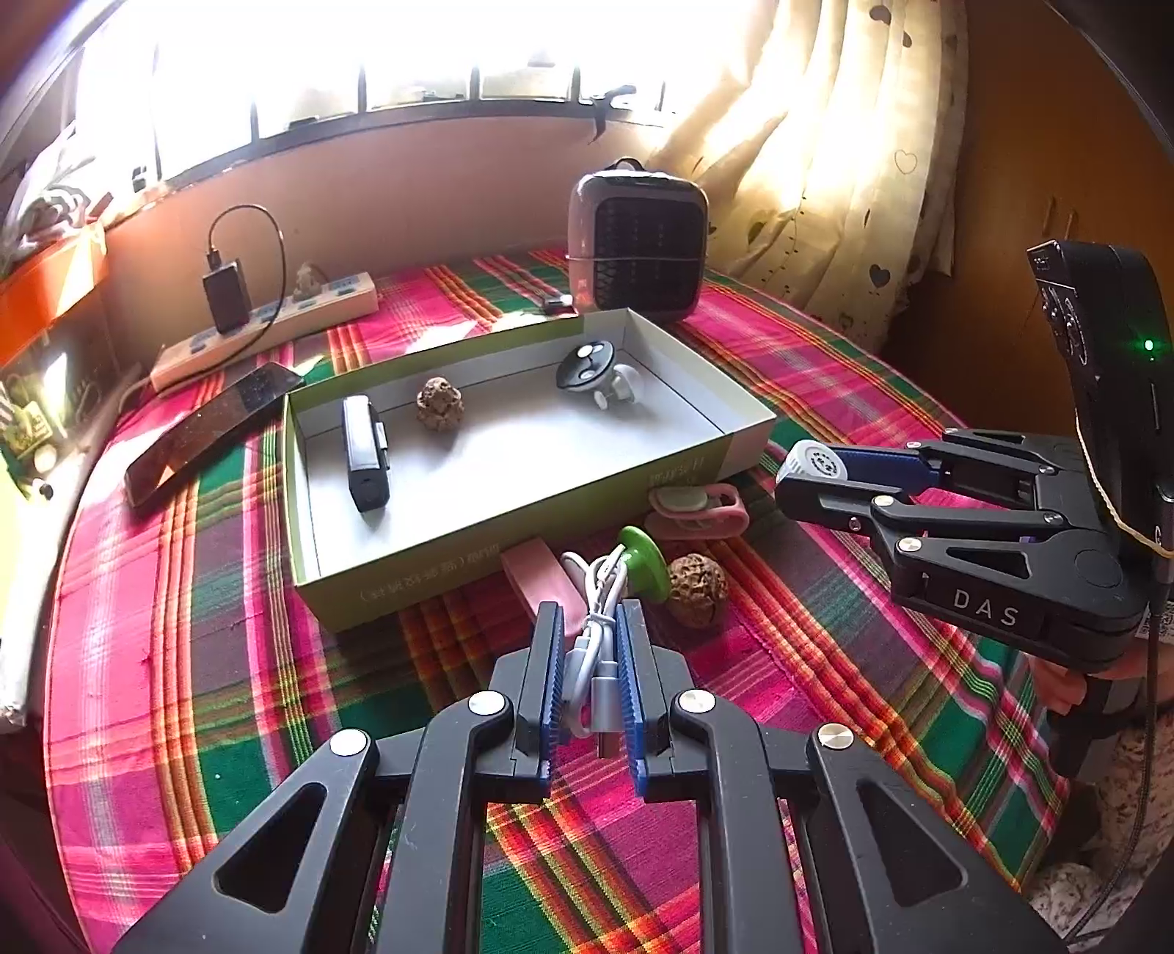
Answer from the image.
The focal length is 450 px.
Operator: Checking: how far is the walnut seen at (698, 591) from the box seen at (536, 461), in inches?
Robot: 4.5in.
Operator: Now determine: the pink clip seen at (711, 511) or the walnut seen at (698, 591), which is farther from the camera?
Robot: The pink clip.
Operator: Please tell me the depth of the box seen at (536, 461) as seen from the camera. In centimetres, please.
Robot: 23.7cm.
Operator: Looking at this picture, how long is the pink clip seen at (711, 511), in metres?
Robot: 0.045m.
